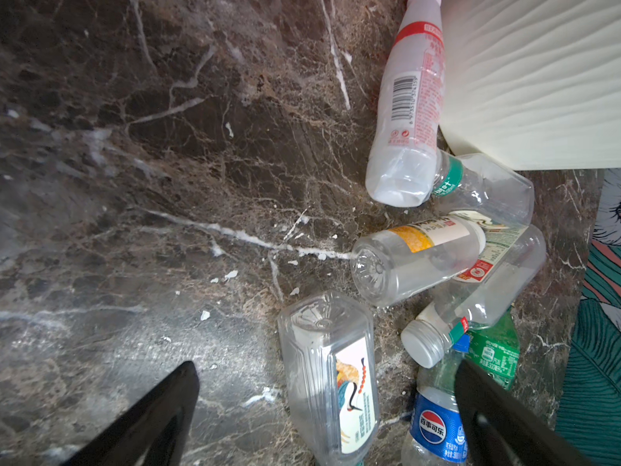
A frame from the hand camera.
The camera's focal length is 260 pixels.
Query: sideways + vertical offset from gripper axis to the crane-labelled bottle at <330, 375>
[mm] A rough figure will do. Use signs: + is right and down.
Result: [+4, +66]
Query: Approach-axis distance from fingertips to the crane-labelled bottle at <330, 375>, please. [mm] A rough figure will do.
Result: 46
